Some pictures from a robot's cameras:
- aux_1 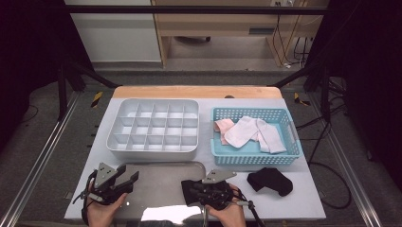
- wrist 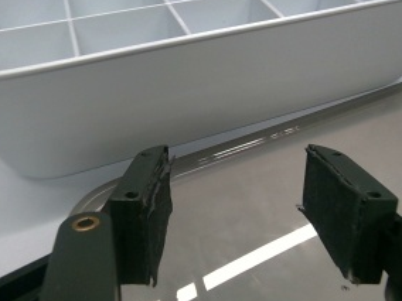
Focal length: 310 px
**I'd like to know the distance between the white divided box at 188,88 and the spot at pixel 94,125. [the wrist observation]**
2 inches

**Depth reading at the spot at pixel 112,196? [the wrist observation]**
3 inches

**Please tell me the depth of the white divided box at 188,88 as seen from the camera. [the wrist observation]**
6 inches

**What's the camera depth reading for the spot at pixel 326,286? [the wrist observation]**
6 inches

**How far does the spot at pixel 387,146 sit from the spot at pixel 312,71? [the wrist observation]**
3 inches

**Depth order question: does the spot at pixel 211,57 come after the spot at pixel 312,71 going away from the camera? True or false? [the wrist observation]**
False

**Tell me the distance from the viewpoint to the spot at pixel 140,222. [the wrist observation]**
3 inches

